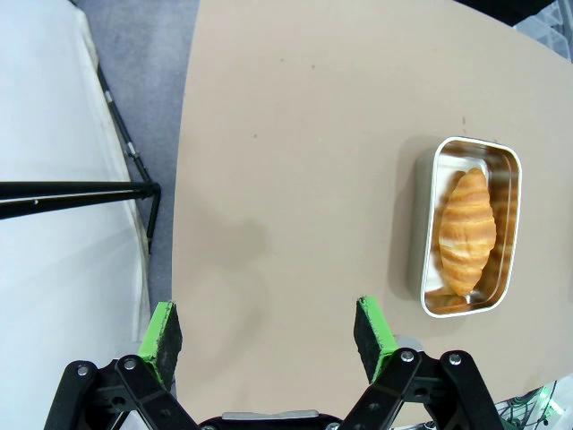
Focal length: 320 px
Q1. Estimate the true distance between the spot at <443, 124> and the spot at <447, 244>. Answer in a sentence.
A1. distance from the spot at <443, 124> to the spot at <447, 244> is roughly 137 mm

Q2. In this picture, how far from the camera is the spot at <348, 107>? Answer in a sentence.
A2. In camera coordinates, the spot at <348, 107> has a depth of 325 mm.

Q3. What depth does the camera see the spot at <305, 47> at? Answer in a sentence.
A3. The spot at <305, 47> has a depth from the camera of 312 mm.

Q4. I need to know which of the spot at <166, 210> and the spot at <447, 244> is farther from the camera. Answer in a sentence.
A4. In terms of distance to the camera, between the spot at <166, 210> and the spot at <447, 244> the larger belongs to the spot at <166, 210>.

Q5. The spot at <443, 124> is it farther from camera than the spot at <22, 253>? True or false?
A5. False

